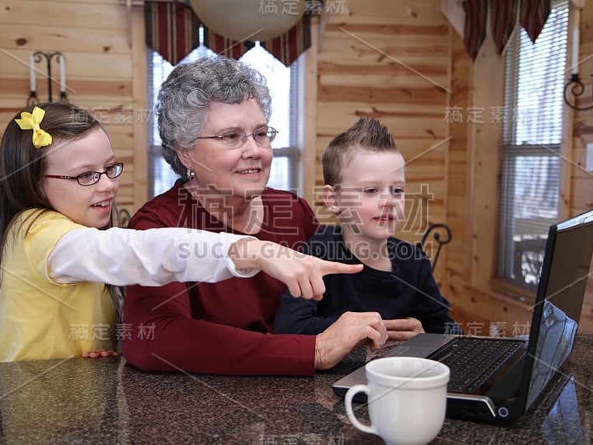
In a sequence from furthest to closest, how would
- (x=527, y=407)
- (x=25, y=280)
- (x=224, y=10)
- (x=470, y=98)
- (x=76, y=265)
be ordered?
(x=470, y=98) → (x=224, y=10) → (x=25, y=280) → (x=76, y=265) → (x=527, y=407)

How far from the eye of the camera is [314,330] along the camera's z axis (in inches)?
51.5

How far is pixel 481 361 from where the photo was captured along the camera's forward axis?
105 centimetres

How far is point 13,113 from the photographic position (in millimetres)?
3489

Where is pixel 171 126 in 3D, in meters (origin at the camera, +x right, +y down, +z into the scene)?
(-0.28, -0.22, 1.46)

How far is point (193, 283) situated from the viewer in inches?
53.6

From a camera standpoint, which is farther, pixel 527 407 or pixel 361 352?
pixel 361 352

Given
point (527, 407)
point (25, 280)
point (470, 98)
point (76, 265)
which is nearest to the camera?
point (527, 407)

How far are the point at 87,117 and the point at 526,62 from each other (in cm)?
278

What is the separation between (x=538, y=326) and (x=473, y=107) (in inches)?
128

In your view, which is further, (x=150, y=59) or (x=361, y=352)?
(x=150, y=59)

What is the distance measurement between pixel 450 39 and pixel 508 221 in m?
1.25

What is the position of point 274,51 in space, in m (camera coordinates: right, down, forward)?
(-0.13, -1.00, 3.80)

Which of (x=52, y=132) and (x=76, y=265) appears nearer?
(x=76, y=265)

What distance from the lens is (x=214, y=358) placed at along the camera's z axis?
3.56 ft

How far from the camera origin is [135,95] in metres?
3.64

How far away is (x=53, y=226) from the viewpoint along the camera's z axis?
1199 mm

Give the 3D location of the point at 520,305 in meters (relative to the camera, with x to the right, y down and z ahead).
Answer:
(1.18, 0.44, 3.42)

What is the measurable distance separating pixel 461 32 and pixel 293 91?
1.07 m

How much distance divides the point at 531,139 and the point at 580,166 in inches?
22.7

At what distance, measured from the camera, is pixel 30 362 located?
1.17m

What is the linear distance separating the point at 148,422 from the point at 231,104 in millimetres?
758

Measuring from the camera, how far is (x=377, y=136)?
1518 millimetres
